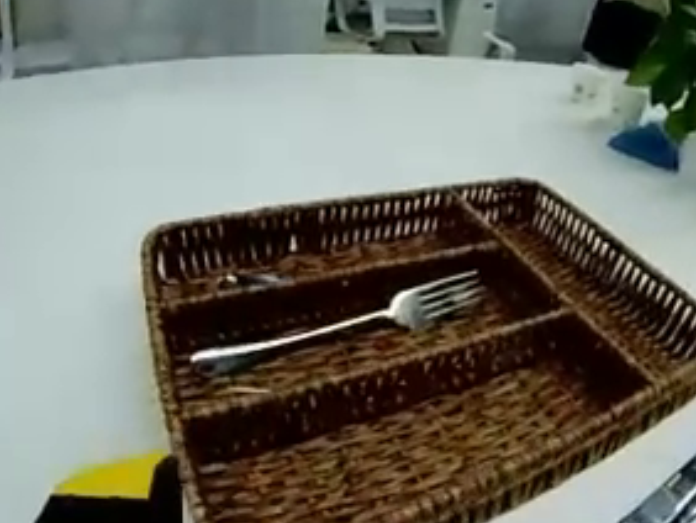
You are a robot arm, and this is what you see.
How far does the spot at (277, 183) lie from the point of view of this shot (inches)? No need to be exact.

21in.

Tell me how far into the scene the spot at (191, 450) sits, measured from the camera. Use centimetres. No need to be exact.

24cm.

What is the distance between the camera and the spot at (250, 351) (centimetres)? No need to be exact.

32cm.

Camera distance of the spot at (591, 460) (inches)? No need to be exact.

10in.

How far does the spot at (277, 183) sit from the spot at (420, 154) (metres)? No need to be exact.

0.19m.

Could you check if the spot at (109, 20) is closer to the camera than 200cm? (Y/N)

Y.

